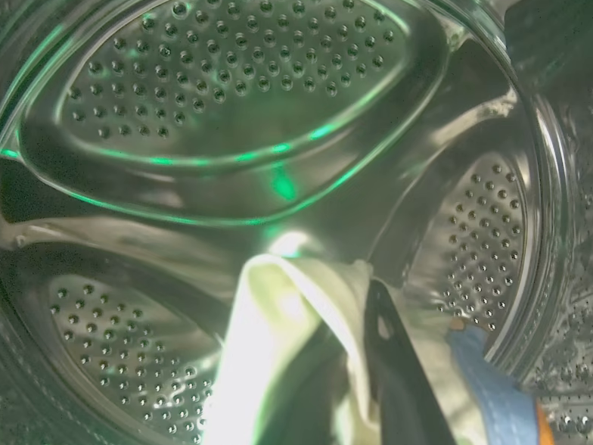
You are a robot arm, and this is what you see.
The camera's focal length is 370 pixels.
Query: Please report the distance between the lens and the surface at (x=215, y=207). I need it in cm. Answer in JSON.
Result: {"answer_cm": 32.9}
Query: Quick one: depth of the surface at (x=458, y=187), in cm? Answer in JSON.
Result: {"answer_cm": 33.1}
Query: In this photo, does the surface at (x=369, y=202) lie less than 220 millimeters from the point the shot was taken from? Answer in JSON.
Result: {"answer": false}
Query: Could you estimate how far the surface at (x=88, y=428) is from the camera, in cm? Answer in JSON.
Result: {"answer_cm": 33.9}
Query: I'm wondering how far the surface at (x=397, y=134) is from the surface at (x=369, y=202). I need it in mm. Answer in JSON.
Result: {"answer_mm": 62}
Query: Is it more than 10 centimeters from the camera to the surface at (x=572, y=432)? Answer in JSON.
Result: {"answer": true}
